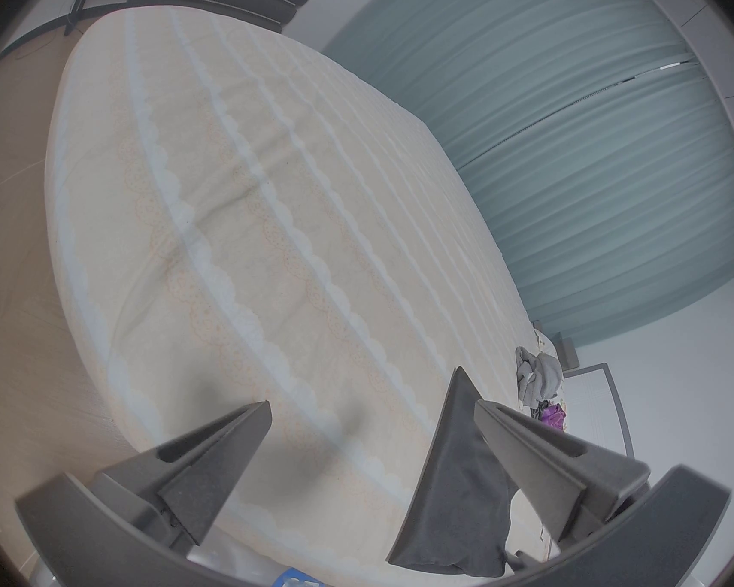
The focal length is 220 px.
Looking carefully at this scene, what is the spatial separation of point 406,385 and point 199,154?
267 millimetres

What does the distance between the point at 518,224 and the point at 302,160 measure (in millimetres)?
1580

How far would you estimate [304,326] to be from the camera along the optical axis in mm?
151

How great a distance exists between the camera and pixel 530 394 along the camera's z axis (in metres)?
0.468

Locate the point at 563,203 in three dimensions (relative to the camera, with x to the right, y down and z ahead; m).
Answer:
(1.262, -0.593, 1.077)

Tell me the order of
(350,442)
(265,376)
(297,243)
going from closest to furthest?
1. (265,376)
2. (350,442)
3. (297,243)

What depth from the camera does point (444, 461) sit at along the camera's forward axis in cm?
18.6

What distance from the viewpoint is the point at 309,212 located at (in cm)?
19.4

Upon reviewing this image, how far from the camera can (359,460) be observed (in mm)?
138

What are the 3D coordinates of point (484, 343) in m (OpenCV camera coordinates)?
(0.230, 0.098, 0.400)

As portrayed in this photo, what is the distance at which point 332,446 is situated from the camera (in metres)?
0.130

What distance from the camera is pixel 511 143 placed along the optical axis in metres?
1.104

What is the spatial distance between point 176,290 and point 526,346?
3.419 feet

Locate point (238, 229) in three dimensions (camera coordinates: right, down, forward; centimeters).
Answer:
(-8.9, -4.5, 13.9)

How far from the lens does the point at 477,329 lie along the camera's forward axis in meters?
0.393

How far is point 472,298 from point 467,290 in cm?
2.4

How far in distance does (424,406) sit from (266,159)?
285 mm

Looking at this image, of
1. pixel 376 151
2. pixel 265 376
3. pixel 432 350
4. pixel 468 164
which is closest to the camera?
pixel 265 376

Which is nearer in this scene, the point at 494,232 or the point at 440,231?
the point at 440,231

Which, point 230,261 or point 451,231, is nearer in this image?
point 230,261

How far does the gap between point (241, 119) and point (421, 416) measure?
34.8 centimetres

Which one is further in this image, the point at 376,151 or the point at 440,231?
the point at 440,231

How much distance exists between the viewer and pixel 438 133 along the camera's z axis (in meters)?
1.300
